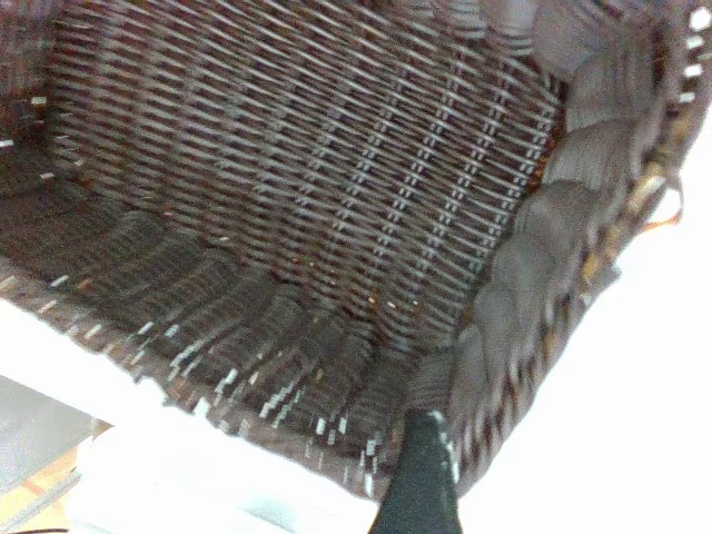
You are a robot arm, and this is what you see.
> How long would a straight line from the surface at (676, 289) to the surface at (672, 210) be? Use m. Reply in plain English.
Looks like 0.04m.
> Where along the depth axis is the surface at (672, 210), counting from the camera? Use m. Reply in plain English.
The surface at (672, 210) sits about 0.33m away.
> how about the surface at (676, 289), is it farther than 0.45m from the camera
(Y/N)
N
> depth from camera for the surface at (655, 294)
Use m. Reply in plain English.
That's 0.34m.
> Determine the distance from the surface at (629, 386) to the surface at (655, 294). Use m. Reply in plain English.
About 0.05m apart.
> How far from the camera would you say the surface at (629, 386) is? Use m. Reply in plain English.
About 0.35m.
